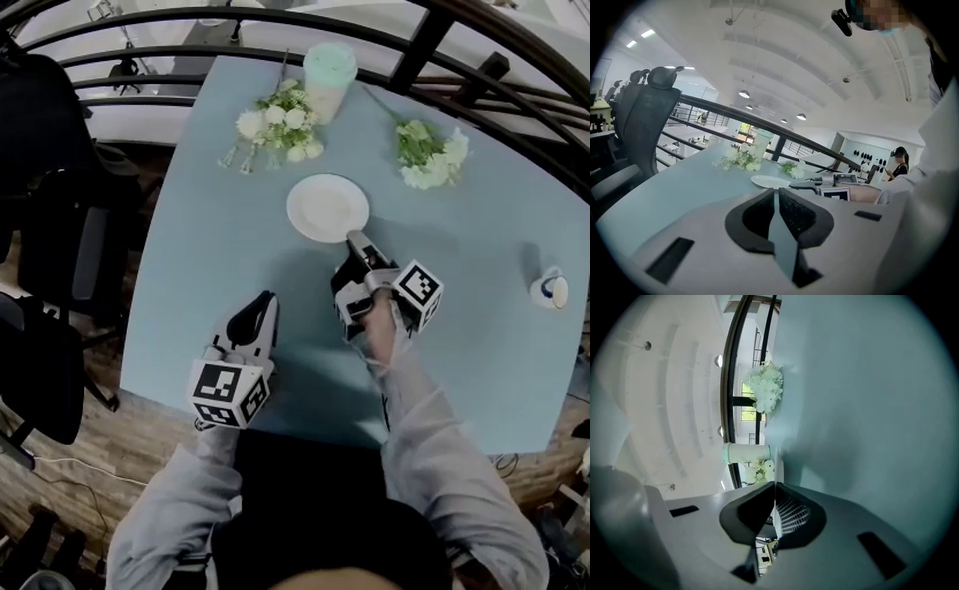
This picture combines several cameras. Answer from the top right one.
From the camera, how far is the plate at (x=769, y=182)?
0.33 metres
From the camera, how far is the surface at (x=742, y=180)?
0.28 metres
From the camera, how far is the surface at (x=841, y=121)?
3.15 metres
From the camera, how far is the surface at (x=821, y=86)?
3.00 metres
From the camera, how far is the surface at (x=735, y=74)?
3.51 metres
From the camera, how far is the surface at (x=773, y=103)?
5.52 metres
Estimate the camera's range to the surface at (x=801, y=102).
4.57 metres
